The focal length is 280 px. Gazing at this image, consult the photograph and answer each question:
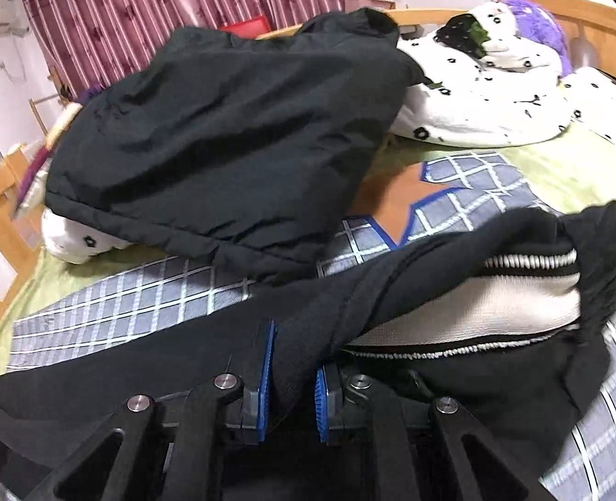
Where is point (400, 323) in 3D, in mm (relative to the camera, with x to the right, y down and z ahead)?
(42, 33, 122)

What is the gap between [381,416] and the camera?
62 millimetres

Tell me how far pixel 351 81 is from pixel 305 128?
2.91 inches

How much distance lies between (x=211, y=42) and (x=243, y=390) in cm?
40.3

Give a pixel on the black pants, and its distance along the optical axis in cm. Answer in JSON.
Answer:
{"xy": [471, 264], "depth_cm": 10.2}

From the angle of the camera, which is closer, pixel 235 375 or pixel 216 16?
pixel 235 375

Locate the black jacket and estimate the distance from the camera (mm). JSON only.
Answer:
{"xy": [218, 139], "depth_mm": 256}

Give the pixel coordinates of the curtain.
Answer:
(177,1)

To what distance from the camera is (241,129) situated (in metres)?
0.252

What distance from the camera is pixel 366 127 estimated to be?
0.265 m

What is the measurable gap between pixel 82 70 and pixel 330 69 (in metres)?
2.361

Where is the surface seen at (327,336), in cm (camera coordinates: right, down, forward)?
(0.8, 3.2, 10.2)

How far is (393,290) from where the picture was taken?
105mm

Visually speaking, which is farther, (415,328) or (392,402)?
(415,328)

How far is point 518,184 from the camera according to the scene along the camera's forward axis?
0.847ft

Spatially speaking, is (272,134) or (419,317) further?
(272,134)

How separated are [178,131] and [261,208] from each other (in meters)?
0.132

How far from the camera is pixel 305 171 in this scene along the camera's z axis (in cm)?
25.2

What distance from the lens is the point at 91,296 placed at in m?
0.362

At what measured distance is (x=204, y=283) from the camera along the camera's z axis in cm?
32.1
